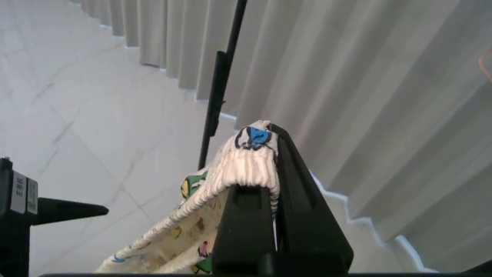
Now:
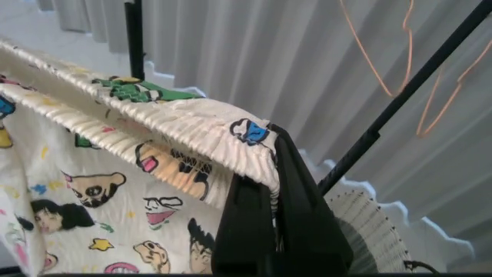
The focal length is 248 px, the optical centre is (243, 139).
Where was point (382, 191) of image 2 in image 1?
out of view
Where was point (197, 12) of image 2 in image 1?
[271, 58]
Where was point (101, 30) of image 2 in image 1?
[174, 66]
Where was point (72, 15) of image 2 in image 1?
[152, 52]
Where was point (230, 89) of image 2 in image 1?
[294, 137]
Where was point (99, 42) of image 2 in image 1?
[170, 78]
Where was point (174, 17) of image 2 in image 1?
[247, 61]
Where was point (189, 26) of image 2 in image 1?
[261, 71]
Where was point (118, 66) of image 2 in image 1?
[184, 103]
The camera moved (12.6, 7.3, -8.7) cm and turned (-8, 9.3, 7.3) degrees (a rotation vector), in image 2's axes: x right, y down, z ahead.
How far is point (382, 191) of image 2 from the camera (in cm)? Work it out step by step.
Same point in image 1: out of view, so can't triangulate
Depth ≈ 139.1 cm
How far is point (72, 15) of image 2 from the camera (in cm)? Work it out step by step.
Same point in image 1: (152, 52)
Lens distortion: small
With the camera's turn undone = (152, 52) rotated by (8, -9.3, -7.3) degrees = (81, 19)
Shift in x = 81 − 72 = 9 px, too small to triangulate
Depth ≈ 167.4 cm
